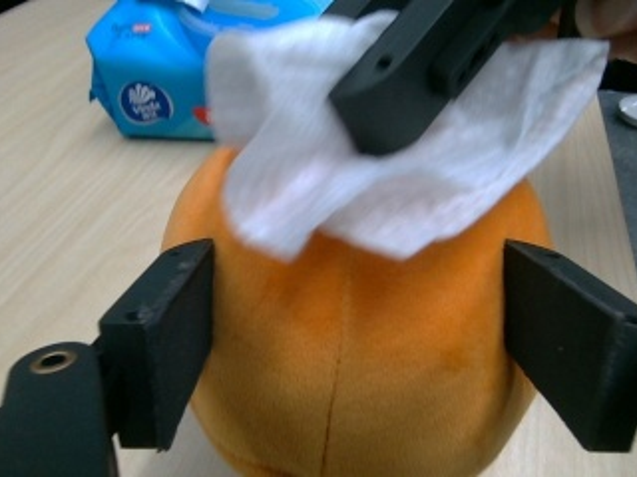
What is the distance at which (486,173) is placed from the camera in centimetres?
9.1

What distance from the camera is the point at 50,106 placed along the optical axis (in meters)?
0.335

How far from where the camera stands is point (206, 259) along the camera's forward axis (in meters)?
0.085

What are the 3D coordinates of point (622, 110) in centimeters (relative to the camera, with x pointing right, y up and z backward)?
(96.8, 40.9, -136.6)

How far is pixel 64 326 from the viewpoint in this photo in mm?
198

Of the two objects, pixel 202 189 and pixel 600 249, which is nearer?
pixel 202 189

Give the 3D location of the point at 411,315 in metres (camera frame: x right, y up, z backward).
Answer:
(0.020, -0.017, -0.094)

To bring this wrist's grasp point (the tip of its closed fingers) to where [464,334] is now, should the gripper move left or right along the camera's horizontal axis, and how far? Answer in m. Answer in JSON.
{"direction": "right", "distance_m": 0.020}

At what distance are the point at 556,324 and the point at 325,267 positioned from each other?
0.046 metres

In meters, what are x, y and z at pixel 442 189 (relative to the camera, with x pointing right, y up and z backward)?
(0.026, 0.010, -0.090)

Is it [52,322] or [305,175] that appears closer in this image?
[305,175]

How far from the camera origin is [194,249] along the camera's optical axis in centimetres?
8.7

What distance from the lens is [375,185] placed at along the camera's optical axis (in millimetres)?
88

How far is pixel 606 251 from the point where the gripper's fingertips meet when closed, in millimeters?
169

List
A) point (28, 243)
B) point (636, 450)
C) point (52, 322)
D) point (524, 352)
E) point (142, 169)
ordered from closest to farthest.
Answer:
point (524, 352)
point (636, 450)
point (52, 322)
point (28, 243)
point (142, 169)

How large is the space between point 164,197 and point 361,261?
0.194 m

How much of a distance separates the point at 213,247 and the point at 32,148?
0.279 metres

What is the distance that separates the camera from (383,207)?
89 mm

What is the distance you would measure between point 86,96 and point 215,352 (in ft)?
1.087

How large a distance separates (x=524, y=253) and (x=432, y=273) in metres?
0.019

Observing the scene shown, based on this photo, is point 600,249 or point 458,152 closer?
point 458,152

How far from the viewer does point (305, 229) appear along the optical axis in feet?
0.275

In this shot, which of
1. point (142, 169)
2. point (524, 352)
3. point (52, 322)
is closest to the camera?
point (524, 352)

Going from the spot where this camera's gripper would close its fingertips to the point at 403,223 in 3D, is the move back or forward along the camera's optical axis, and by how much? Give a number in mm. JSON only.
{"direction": "back", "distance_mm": 25}

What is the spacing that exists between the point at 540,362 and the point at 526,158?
0.043 metres

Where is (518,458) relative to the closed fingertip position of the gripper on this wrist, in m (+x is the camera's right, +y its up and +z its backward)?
(0.062, -0.071, -0.040)

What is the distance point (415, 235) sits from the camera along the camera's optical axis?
0.087 meters
